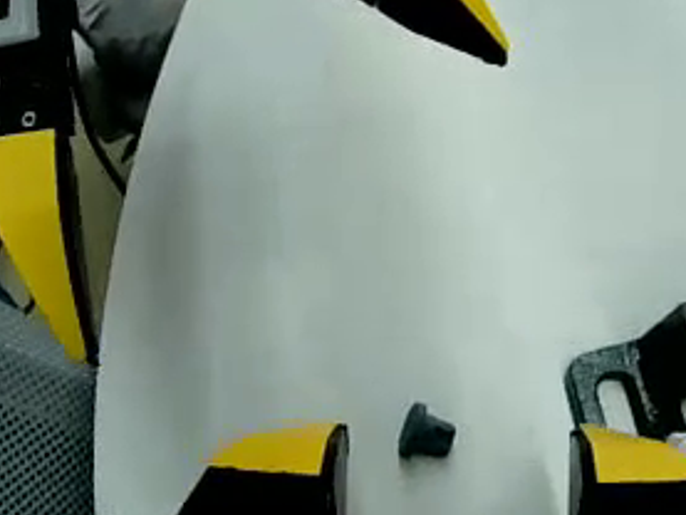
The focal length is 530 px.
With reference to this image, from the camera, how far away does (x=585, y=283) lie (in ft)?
0.591

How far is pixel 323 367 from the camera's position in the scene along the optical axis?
0.187m

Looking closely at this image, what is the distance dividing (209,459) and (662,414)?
15.3 cm

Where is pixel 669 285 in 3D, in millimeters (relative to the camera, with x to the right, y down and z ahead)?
(121, 14, 171)

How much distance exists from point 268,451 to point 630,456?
70 millimetres

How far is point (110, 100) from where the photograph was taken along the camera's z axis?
0.776 m

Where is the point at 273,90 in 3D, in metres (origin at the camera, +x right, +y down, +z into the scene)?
(-0.038, -0.086, 0.265)

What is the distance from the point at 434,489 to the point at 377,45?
0.221 m

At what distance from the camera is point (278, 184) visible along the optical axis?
0.233 m

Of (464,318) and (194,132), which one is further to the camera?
(194,132)

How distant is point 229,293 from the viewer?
0.210 meters

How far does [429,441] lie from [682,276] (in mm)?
115

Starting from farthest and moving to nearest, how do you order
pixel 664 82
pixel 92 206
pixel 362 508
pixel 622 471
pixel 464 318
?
pixel 92 206
pixel 664 82
pixel 464 318
pixel 362 508
pixel 622 471

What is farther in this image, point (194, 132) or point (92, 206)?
point (92, 206)

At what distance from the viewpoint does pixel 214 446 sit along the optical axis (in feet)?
0.589

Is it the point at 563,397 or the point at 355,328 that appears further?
the point at 355,328

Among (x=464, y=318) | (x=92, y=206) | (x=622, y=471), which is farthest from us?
(x=92, y=206)

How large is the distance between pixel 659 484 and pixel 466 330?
0.109m

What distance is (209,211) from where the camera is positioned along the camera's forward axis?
233 millimetres

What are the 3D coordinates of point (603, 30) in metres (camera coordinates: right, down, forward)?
(0.142, -0.125, 0.246)

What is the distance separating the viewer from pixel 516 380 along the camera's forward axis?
169mm

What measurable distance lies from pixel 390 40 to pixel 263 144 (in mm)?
93

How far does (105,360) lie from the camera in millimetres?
206
